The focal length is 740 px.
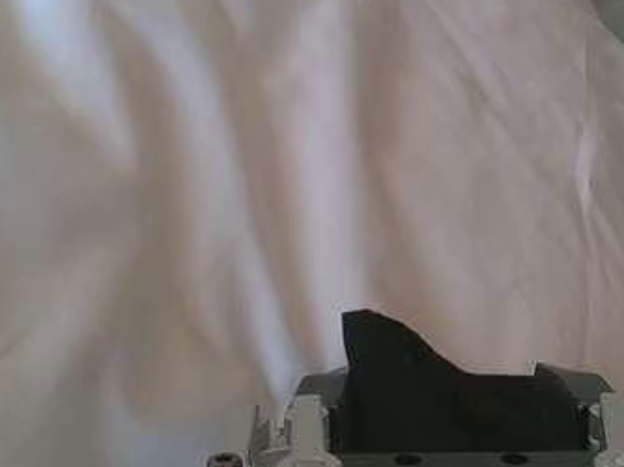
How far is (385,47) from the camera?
42.0 centimetres

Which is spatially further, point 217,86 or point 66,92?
point 217,86

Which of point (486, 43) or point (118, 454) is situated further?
point (486, 43)

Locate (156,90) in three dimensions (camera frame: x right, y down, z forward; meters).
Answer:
(-0.049, -0.046, 0.244)

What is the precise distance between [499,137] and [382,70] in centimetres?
10.0

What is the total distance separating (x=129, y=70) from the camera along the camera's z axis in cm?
24.1

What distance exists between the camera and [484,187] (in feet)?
1.242

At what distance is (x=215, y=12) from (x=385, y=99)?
4.12 inches

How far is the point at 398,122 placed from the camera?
1.204ft

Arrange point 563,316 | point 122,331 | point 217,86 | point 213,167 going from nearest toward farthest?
point 122,331 → point 213,167 → point 217,86 → point 563,316

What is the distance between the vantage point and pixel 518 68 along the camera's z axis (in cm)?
59.2

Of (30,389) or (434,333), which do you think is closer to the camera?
(30,389)

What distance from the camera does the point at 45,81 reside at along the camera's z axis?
0.708 ft

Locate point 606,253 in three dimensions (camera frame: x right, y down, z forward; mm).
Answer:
(183, 12, 439)

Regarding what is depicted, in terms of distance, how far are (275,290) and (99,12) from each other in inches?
4.39

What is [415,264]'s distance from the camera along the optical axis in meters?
0.293

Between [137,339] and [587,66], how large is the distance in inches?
28.09

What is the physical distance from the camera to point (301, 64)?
0.333 meters

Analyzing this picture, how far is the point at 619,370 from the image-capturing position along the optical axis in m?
0.346

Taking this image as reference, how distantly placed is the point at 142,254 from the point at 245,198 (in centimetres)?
5.3

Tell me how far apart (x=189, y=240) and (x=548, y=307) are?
0.617 ft

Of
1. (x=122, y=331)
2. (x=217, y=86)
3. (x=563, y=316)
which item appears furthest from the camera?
(x=563, y=316)

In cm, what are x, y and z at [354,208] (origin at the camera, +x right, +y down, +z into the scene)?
(1.7, -1.0, 28.5)
